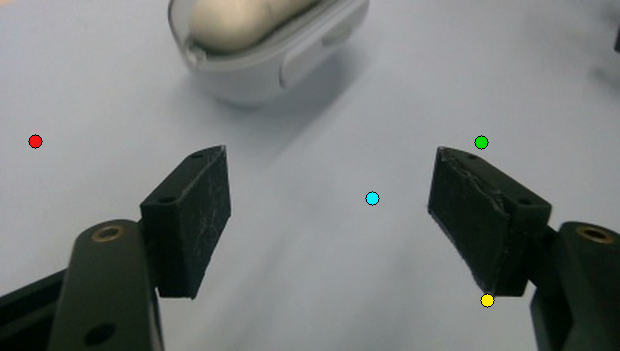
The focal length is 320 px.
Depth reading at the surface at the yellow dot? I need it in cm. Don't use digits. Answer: nineteen centimetres
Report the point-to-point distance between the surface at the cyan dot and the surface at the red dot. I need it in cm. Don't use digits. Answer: twenty-one centimetres
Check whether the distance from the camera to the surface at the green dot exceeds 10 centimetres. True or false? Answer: true
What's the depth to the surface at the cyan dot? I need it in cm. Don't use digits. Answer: twenty centimetres
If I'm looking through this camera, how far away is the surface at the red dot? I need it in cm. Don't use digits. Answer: nineteen centimetres
